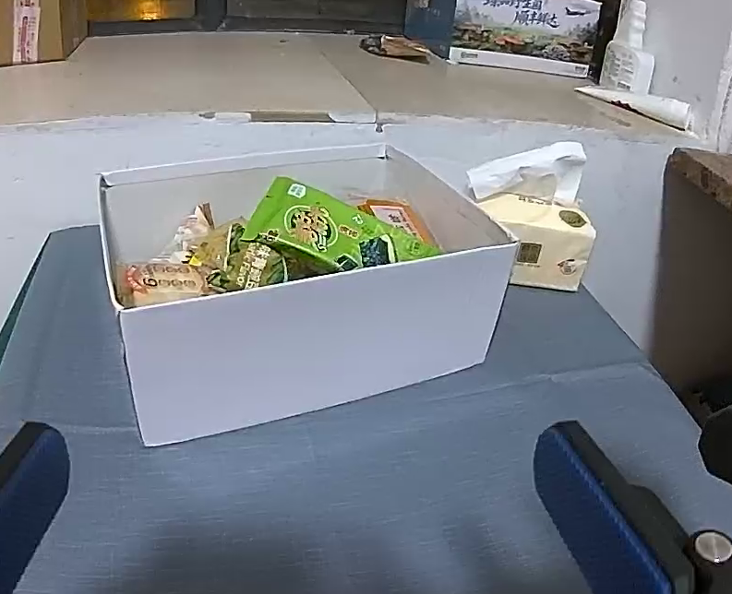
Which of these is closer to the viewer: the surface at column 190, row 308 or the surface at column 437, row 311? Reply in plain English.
In the depth comparison of the surface at column 190, row 308 and the surface at column 437, row 311, the closer one is the surface at column 190, row 308.

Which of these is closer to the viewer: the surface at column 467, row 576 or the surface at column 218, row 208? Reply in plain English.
In the depth comparison of the surface at column 467, row 576 and the surface at column 218, row 208, the closer one is the surface at column 467, row 576.

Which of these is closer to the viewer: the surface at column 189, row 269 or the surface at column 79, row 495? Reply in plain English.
In the depth comparison of the surface at column 189, row 269 and the surface at column 79, row 495, the closer one is the surface at column 79, row 495.

